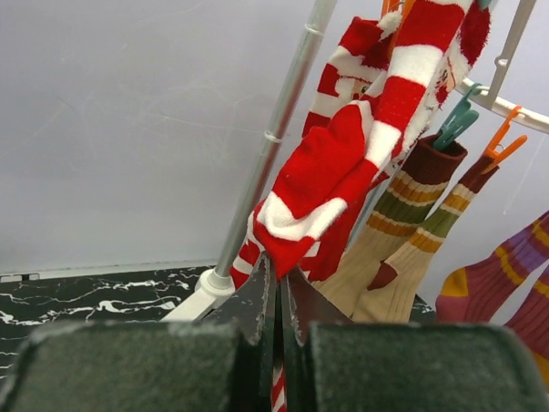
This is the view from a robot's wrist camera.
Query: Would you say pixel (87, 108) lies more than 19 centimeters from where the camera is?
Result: yes
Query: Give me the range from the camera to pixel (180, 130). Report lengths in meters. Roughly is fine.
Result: 0.51 meters
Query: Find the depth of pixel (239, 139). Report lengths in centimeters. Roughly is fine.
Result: 56 centimeters
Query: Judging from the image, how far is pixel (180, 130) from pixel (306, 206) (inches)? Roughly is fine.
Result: 17 inches
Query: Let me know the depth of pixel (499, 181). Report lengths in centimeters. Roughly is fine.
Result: 61 centimeters
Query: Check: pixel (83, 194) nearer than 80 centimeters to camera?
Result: yes
